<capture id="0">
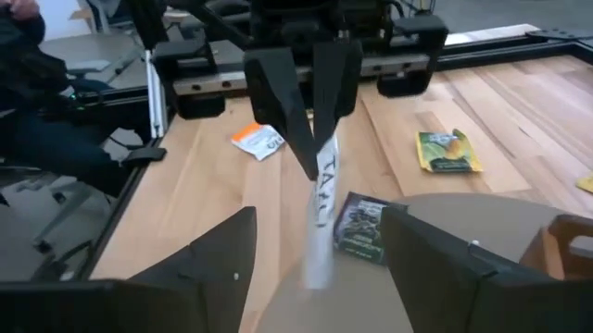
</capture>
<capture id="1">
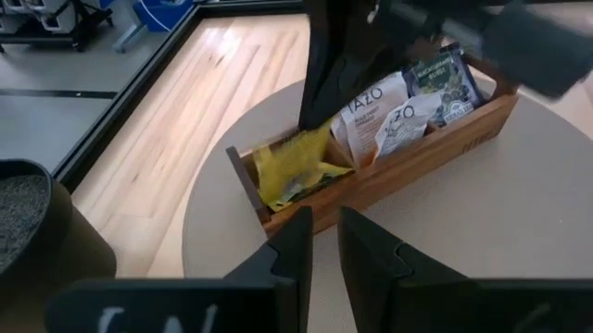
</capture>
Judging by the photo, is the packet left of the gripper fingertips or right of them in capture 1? right
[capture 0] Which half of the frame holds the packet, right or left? right
